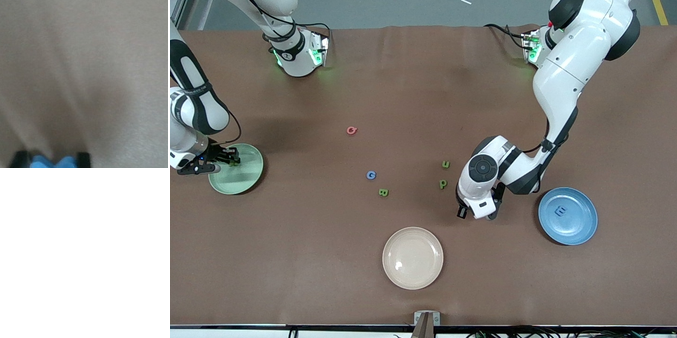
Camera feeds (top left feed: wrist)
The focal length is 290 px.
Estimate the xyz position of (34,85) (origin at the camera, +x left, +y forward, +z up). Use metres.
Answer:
(0.025, 0.147, -0.001)

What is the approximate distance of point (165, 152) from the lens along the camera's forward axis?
0.528 ft

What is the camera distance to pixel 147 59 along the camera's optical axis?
14.9 centimetres

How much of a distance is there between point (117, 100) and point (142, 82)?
0.02 meters

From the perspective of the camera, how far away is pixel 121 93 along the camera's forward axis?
0.15 meters

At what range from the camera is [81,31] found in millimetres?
143

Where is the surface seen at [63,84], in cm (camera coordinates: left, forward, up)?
(1.1, 14.8, 0.0)

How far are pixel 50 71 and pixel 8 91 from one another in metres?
0.02

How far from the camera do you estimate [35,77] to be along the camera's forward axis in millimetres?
147

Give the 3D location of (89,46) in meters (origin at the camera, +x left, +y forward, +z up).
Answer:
(-0.003, 0.145, 0.019)

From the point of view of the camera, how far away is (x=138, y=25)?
0.14 m

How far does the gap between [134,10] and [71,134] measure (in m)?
0.07

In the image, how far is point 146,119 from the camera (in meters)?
0.16

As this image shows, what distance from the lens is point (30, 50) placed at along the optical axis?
143mm

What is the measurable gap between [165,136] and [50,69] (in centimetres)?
7.1

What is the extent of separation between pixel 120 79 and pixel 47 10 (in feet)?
0.17

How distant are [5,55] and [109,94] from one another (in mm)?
56

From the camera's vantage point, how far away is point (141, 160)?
16.1 centimetres
